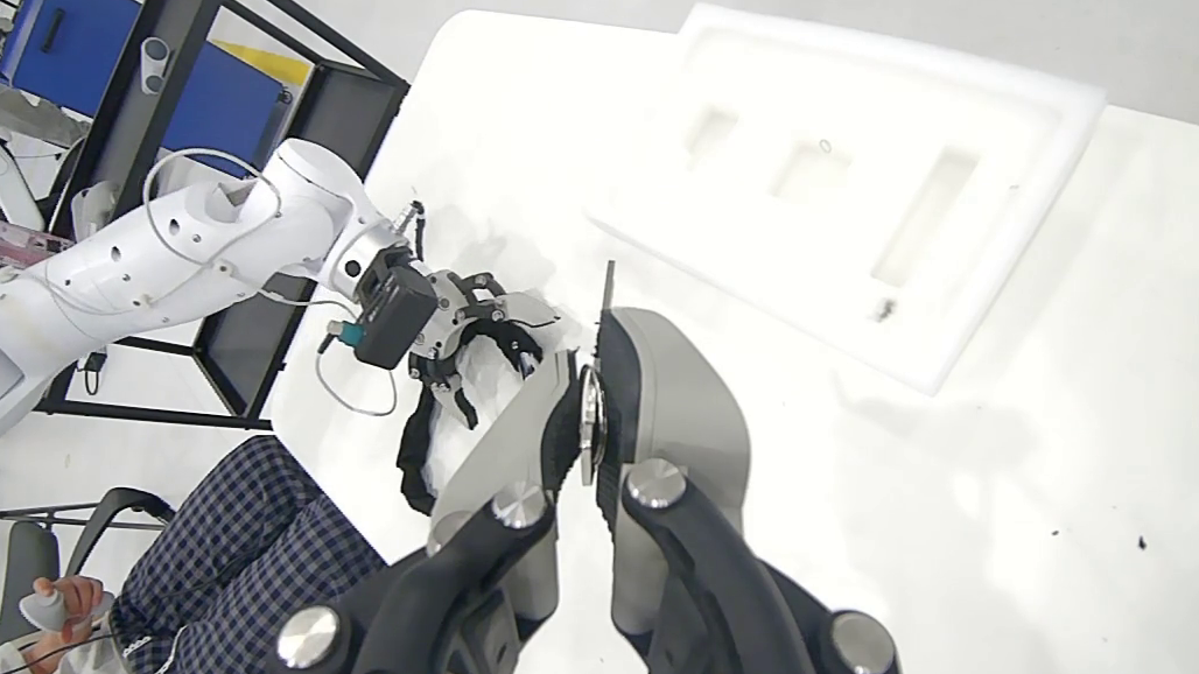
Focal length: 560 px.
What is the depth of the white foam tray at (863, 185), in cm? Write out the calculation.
True size ~ 21.1 cm
Edges: (766, 310), (905, 41)
Size in pixels = sqrt((905 - 766)**2 + (310 - 41)**2) = 303 px
Depth = focal length * true size / size in pixels = 560 * 21.1 / 303 = 39.0 cm
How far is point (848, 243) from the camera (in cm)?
38.1
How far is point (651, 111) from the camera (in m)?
0.476
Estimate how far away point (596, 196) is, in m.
0.480
